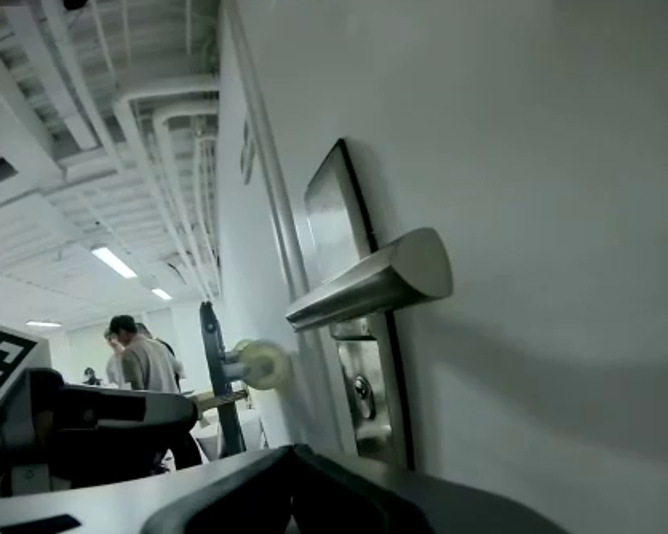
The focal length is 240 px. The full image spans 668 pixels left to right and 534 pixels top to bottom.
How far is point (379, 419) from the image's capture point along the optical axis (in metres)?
0.167

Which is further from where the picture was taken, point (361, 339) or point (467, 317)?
point (361, 339)

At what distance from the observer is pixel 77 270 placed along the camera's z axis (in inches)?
77.59

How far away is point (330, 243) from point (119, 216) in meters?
2.513

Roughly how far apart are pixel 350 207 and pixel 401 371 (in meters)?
0.123

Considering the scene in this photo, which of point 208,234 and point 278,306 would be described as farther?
point 208,234

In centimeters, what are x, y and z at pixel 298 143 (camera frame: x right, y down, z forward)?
(-3.6, -13.9, 26.5)

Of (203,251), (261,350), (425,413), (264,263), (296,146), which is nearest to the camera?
(425,413)

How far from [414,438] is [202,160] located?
177.6 centimetres

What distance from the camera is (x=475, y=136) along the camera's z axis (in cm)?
10.3

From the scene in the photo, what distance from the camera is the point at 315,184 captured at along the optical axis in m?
0.221

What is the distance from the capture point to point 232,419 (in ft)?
1.302

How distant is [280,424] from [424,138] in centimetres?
101.2

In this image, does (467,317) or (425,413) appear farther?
(425,413)

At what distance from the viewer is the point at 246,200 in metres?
0.673

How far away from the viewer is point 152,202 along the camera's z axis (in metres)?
1.808

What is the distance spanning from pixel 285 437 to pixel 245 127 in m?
1.029

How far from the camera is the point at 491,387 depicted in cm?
10.1

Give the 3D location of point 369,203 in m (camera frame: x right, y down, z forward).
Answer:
(0.026, -0.045, 0.176)

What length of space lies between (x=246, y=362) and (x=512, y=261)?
517 mm

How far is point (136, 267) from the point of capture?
7.992ft

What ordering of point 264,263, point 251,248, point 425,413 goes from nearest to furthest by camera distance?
point 425,413, point 264,263, point 251,248

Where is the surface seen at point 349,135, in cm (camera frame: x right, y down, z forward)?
(1.3, -10.1, 18.4)
